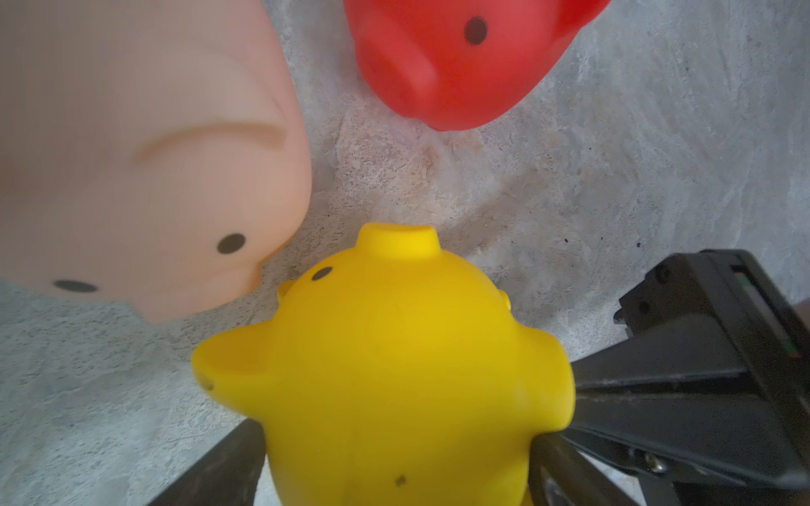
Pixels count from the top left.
Am I to the right of the pink pig at (156, 173), meaning I should slide left?
Yes
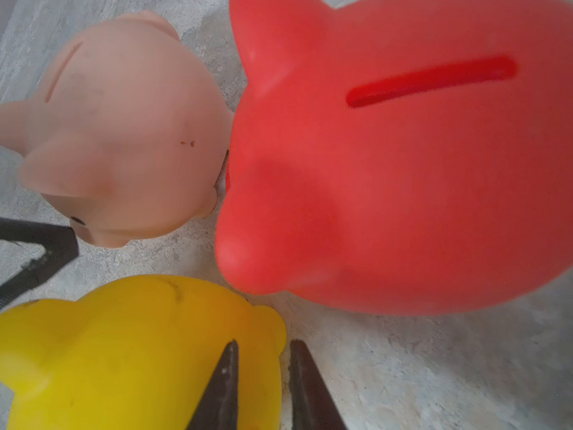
Am I to the right of the pink pig at (118, 132), meaning I should slide left?
Yes
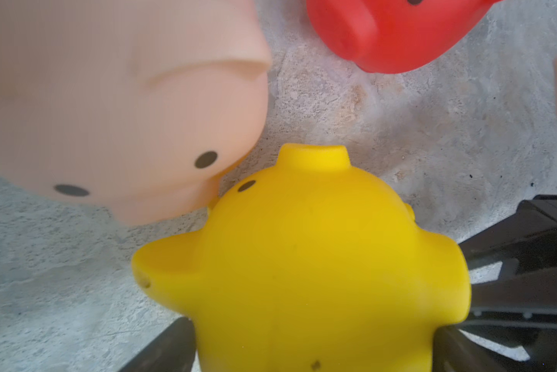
Am I to the right of the pink pig at (112, 54), meaning I should slide left?
Yes
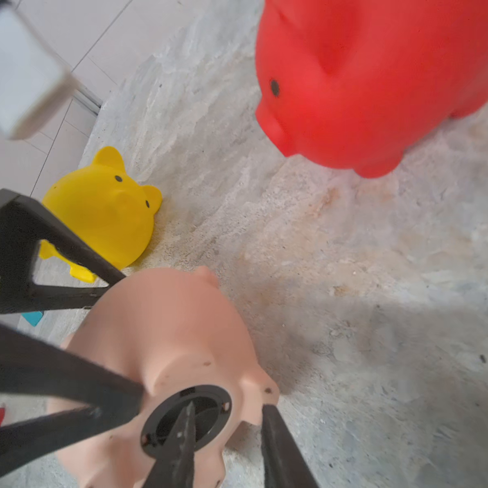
Am I to the right of the yellow piggy bank at (102, 205), meaning I should slide left?
Yes
